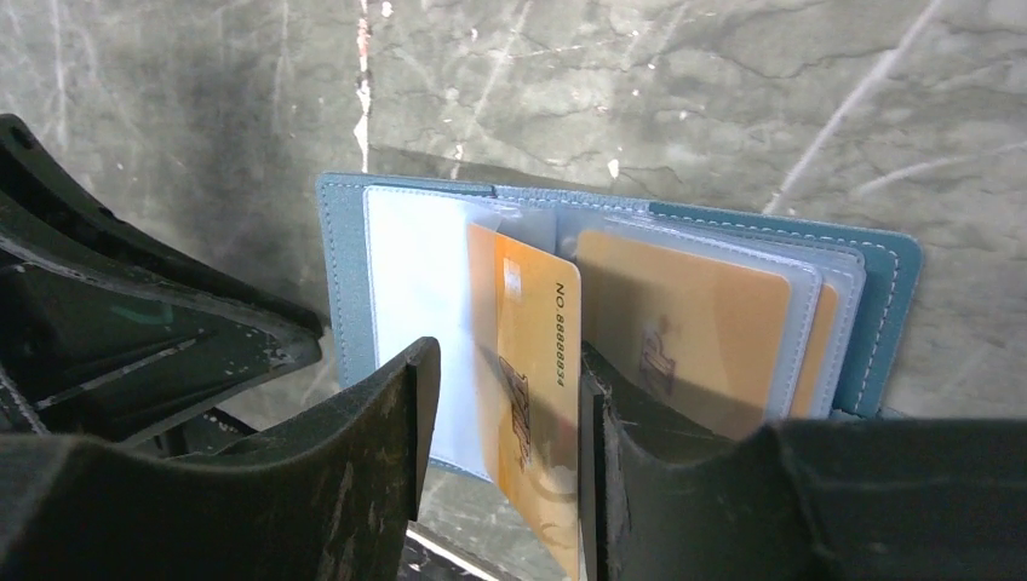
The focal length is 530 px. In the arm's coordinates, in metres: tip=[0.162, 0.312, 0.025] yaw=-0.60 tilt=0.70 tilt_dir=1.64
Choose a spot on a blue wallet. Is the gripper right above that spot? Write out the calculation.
Blue wallet: at (885, 253)
Spot straight below the gripper: (502, 353)
Gap right in the picture ~ 0.087 m
Gap up in the picture ~ 0.036 m
Picture right, in the arm's axes = (cos(yaw), sin(yaw)) = (cos(-0.60), sin(-0.60)) = (0.825, -0.565)
Picture up, in the arm's axes = (-sin(yaw), cos(yaw)) = (0.565, 0.825)
Move = gap right * picture right + gap up * picture up = 0.087 * (0.825, -0.565) + 0.036 * (0.565, 0.825) = (0.092, -0.019) m
Goal = tip + move = (0.162, 0.312) + (0.092, -0.019) = (0.254, 0.293) m
Distance to move = sqrt(0.092**2 + (-0.019)**2) = 0.094 m
Lined up (within 0.02 m)? 0.094 >= 0.02, so no
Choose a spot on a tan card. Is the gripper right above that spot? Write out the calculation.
Tan card: at (686, 311)
Spot straight below the gripper: (502, 353)
Gap right in the picture ~ 0.049 m
Gap up in the picture ~ 0.021 m
Picture right, in the arm's axes = (cos(yaw), sin(yaw)) = (cos(-0.60), sin(-0.60)) = (0.825, -0.565)
Picture up, in the arm's axes = (-sin(yaw), cos(yaw)) = (0.565, 0.825)
Move = gap right * picture right + gap up * picture up = 0.049 * (0.825, -0.565) + 0.021 * (0.565, 0.825) = (0.052, -0.010) m
Goal = tip + move = (0.162, 0.312) + (0.052, -0.010) = (0.214, 0.302) m
Distance to move = sqrt(0.052**2 + (-0.010)**2) = 0.053 m
Lined up (within 0.02 m)? 0.053 >= 0.02, so no
